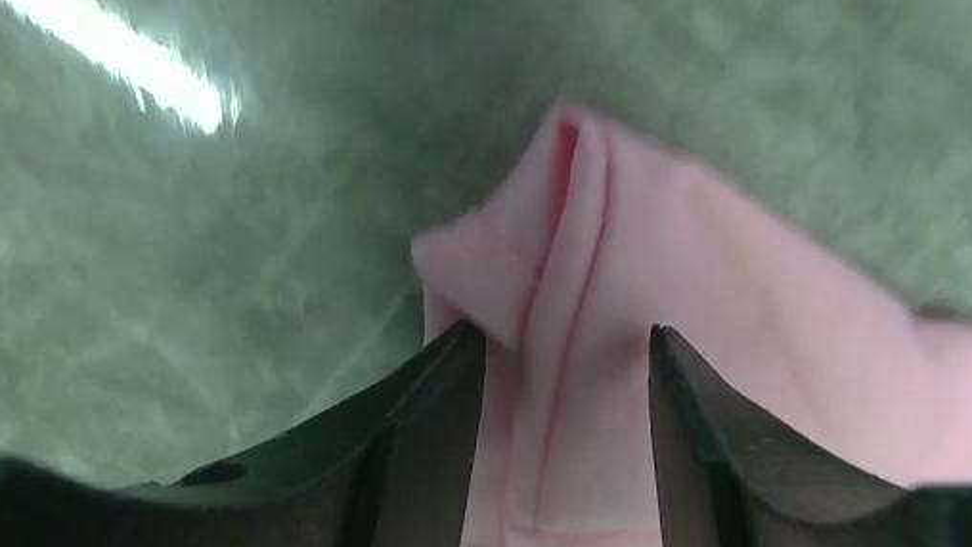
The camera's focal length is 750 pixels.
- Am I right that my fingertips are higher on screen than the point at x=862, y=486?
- Yes.
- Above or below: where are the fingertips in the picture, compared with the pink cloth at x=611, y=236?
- The fingertips appear below the pink cloth at x=611, y=236 in the picture.
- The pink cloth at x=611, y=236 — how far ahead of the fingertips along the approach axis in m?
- Close to 0.017 metres.
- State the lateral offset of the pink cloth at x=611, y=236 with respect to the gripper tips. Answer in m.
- 0.009 metres right, approximately.
